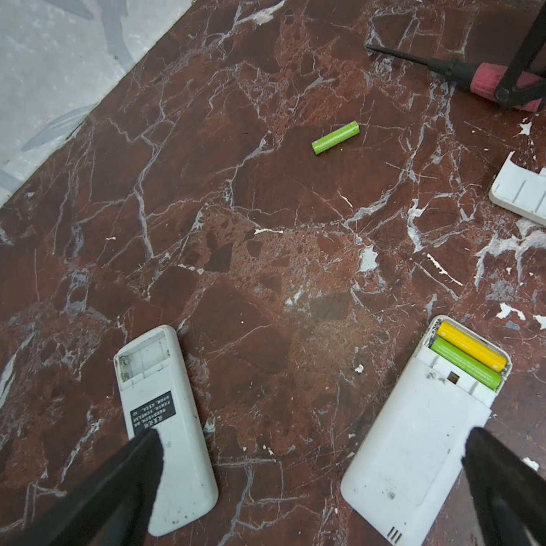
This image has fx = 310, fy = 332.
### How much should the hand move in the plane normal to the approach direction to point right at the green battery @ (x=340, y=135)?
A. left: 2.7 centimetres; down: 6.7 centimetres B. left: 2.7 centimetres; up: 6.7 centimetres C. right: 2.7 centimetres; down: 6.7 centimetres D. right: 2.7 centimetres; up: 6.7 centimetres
D. right: 2.7 centimetres; up: 6.7 centimetres

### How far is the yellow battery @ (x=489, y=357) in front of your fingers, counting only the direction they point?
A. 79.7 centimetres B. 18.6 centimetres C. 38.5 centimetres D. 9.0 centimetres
D. 9.0 centimetres

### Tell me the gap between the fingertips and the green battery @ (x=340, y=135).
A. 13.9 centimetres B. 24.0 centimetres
B. 24.0 centimetres

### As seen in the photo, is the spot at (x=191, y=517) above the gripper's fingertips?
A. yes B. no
B. no

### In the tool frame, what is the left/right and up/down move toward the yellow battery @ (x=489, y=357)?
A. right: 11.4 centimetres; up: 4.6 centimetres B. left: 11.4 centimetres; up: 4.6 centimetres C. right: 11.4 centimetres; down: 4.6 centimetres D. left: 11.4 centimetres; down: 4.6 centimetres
C. right: 11.4 centimetres; down: 4.6 centimetres

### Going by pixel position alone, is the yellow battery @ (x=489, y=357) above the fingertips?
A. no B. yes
B. yes

